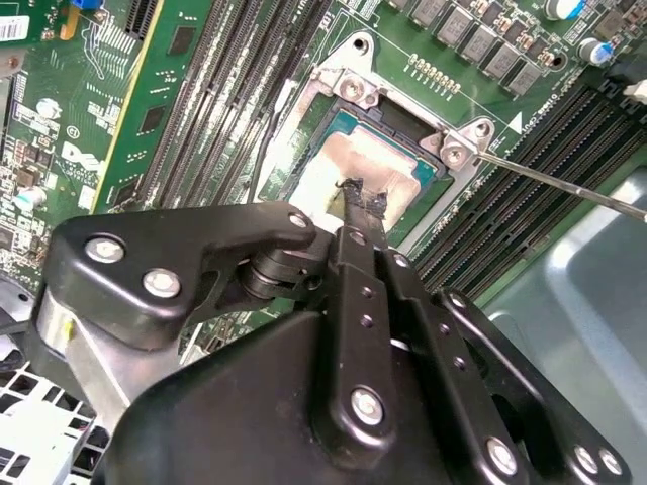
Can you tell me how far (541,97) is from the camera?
14.5 cm

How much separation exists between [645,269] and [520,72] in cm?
8.4

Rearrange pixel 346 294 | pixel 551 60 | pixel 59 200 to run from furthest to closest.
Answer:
pixel 59 200 > pixel 551 60 > pixel 346 294

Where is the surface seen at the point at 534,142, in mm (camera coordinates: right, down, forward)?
(79, -36, 149)

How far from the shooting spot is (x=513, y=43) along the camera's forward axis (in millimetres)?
136

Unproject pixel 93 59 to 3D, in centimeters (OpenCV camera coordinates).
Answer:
(-8.5, -6.7, 14.7)

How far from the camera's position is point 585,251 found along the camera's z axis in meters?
0.168

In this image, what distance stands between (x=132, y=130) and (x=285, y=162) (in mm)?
57

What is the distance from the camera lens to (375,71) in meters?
0.143

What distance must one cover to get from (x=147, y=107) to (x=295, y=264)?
0.077 m

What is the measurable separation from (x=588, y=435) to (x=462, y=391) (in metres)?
0.037

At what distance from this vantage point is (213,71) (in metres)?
0.144

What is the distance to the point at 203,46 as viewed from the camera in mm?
139

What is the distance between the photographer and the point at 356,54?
14.0 cm

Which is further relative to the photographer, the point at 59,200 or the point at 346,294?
the point at 59,200

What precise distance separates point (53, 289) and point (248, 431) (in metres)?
0.042

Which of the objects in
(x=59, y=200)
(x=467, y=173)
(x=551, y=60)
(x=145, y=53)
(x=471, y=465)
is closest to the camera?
(x=471, y=465)

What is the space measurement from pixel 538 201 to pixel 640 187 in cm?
3.9

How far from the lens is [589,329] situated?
0.485 ft

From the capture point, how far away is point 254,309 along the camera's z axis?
4.28 inches

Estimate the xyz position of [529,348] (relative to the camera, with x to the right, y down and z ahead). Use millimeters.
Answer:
(87, 45, 167)

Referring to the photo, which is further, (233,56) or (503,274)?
(503,274)

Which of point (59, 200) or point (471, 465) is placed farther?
point (59, 200)
